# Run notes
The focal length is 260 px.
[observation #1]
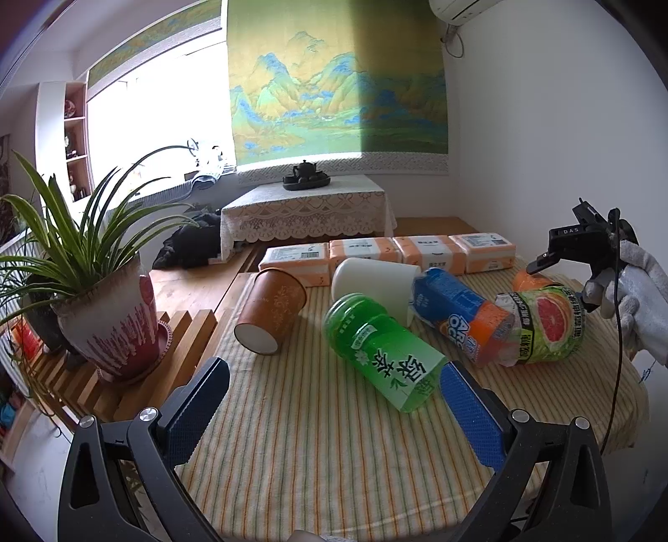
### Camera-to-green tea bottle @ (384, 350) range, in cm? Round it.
It's about 20 cm away.

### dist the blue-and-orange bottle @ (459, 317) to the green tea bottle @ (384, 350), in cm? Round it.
Around 10 cm, point to point.

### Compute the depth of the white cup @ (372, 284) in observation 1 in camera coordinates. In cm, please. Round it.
Estimated at 29 cm.

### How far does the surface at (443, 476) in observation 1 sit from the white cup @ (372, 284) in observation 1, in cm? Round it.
~21 cm

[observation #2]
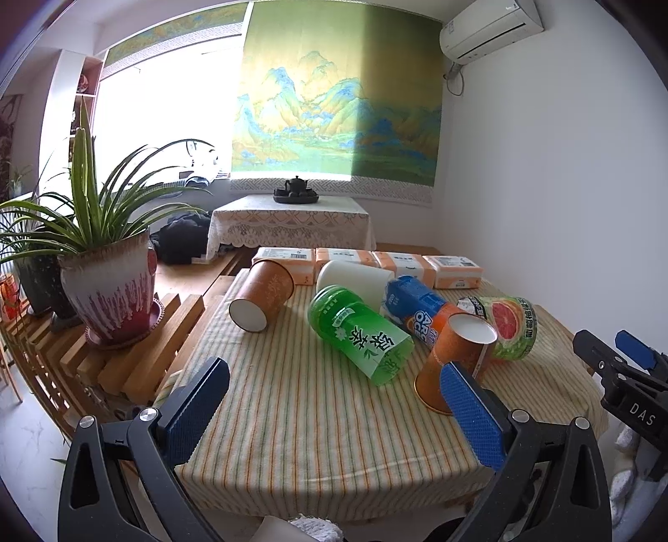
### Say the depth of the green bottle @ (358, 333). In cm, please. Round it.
Somewhere near 25 cm.

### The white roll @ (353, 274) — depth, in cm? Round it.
Approximately 35 cm.

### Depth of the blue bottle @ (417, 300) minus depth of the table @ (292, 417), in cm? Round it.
Close to 11 cm.

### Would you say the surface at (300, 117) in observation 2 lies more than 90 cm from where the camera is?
Yes

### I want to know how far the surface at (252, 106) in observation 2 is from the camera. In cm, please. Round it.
The surface at (252, 106) in observation 2 sits about 141 cm away.

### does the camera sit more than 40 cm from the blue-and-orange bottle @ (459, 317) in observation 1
No

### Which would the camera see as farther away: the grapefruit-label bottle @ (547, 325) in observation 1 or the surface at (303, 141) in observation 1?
The surface at (303, 141) in observation 1, by depth.

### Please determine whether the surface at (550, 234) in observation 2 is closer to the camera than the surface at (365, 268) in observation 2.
No

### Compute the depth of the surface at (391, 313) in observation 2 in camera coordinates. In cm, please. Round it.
About 35 cm.

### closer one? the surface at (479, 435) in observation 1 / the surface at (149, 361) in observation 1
The surface at (479, 435) in observation 1 sits closer.

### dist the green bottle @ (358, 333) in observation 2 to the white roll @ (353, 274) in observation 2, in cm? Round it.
Around 12 cm, point to point.

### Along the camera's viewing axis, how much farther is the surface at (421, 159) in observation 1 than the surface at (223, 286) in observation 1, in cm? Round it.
48 cm behind.

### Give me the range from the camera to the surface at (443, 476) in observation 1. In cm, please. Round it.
I'd estimate 15 cm.

